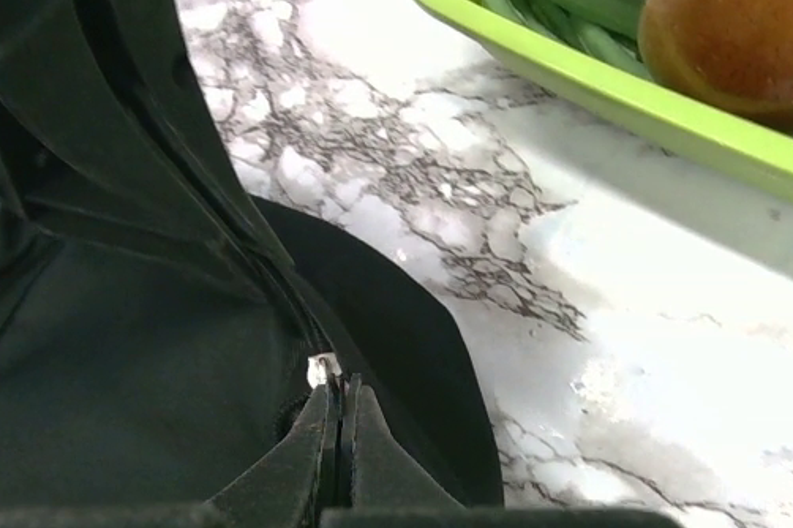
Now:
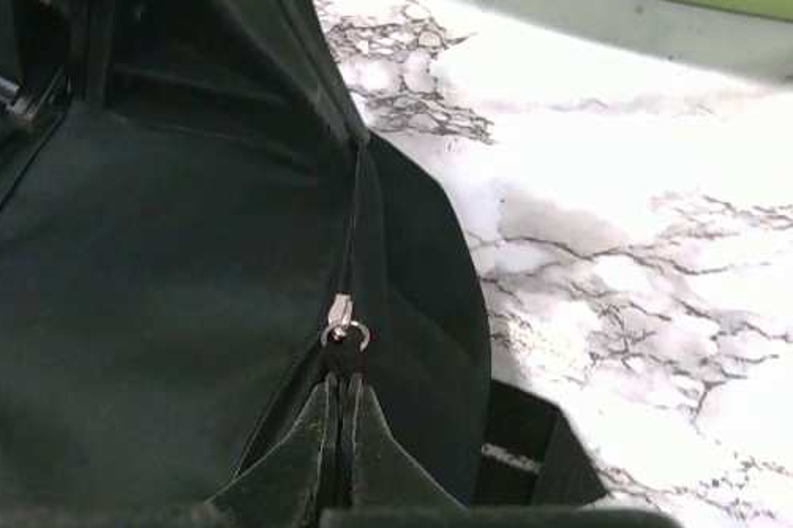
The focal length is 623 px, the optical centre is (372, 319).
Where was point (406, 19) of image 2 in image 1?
[498, 169]
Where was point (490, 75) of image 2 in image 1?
[587, 256]
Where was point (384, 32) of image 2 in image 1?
[471, 178]
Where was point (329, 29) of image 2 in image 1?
[409, 162]
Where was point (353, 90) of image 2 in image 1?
[422, 238]
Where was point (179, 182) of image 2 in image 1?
[228, 347]
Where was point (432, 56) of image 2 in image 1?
[522, 218]
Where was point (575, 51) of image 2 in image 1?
[691, 249]
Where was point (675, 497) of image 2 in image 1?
out of view
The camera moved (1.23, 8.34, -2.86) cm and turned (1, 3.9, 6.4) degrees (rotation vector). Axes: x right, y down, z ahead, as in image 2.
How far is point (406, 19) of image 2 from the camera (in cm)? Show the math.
Same point in image 1: (498, 169)
Lens distortion: small
With the camera's turn undone = (498, 169) rotated by (-1, -3.9, -6.4) degrees = (437, 171)
Parallax in y = 171 − 19 = 152 px
Pixels from centre = 171 − 319 = -148 px
Depth = (focal length × move down − pixels from centre × move ahead) / parallax = (623 × 8.34 − (-148) × (-2.86)) / 152 = (5195.82 − 423.28) / 152 = 4772.54 / 152 = 31.4 cm
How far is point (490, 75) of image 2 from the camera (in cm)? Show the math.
Same point in image 1: (587, 256)
Lens distortion: small
With the camera's turn undone = (587, 256) rotated by (-1, -3.9, -6.4) degrees = (533, 247)
Parallax in y = 247 − 75 = 172 px
Pixels from centre = 247 − 319 = -72 px
Depth = (focal length × move down − pixels from centre × move ahead) / parallax = (623 × 8.34 − (-72) × (-2.86)) / 172 = (5195.82 − 205.92) / 172 = 4989.9 / 172 = 29.0 cm
